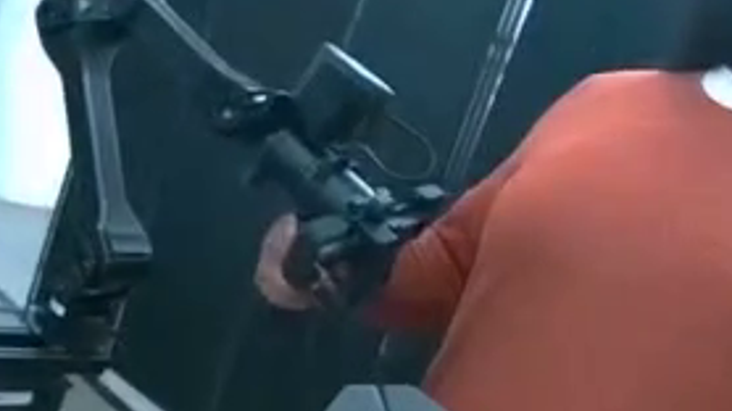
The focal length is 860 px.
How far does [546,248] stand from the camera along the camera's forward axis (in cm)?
60.4

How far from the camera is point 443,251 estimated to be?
703 mm

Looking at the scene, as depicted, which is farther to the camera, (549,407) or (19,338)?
(19,338)

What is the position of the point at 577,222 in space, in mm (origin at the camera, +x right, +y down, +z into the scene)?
(144, 13, 599)

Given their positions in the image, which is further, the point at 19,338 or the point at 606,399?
the point at 19,338

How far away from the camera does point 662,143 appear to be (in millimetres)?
612

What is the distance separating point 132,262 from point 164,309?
2033 mm

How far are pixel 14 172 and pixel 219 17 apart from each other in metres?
1.494

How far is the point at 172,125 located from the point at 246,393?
0.935 metres

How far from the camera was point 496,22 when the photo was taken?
6.915 ft

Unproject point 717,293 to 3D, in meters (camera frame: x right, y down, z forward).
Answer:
(0.217, 0.056, 0.542)

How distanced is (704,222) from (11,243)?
3.336 meters

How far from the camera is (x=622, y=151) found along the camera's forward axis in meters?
0.617

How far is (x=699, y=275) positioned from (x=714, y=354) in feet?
0.166

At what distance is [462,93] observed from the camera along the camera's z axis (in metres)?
2.130

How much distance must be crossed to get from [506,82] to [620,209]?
150.4cm

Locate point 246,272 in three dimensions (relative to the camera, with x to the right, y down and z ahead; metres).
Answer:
(-0.370, 0.208, 2.600)

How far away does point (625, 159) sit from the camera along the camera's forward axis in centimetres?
61.2

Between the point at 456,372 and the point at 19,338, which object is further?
the point at 19,338

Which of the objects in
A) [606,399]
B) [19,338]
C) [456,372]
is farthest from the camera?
[19,338]

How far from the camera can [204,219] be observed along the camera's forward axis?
272.6cm

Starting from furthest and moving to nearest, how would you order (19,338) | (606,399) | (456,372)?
(19,338), (456,372), (606,399)

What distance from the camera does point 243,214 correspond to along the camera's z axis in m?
2.627
